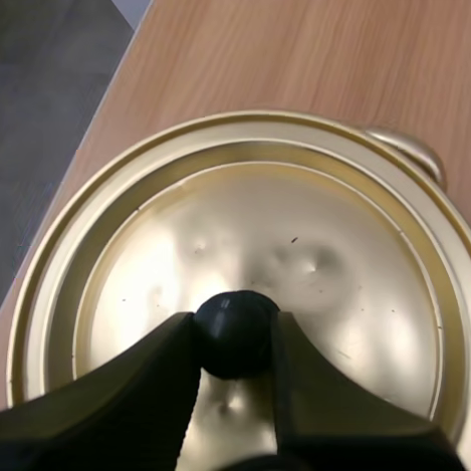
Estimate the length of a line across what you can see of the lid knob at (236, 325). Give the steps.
Actual size: about 2.6 cm
Edges: (236, 291), (236, 378)
Size in pixels = 378 - 291 = 87 px
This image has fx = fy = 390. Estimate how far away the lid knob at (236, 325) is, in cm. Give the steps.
Distance from the camera = focal length * actual size / size in pixels = 390 * 2.6 / 87 = 11.7 cm
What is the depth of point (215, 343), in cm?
11.3
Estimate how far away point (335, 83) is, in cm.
26.8
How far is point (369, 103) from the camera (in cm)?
25.8
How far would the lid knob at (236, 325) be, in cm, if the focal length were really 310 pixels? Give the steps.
Distance from the camera = focal length * actual size / size in pixels = 310 * 2.6 / 87 = 9.3 cm
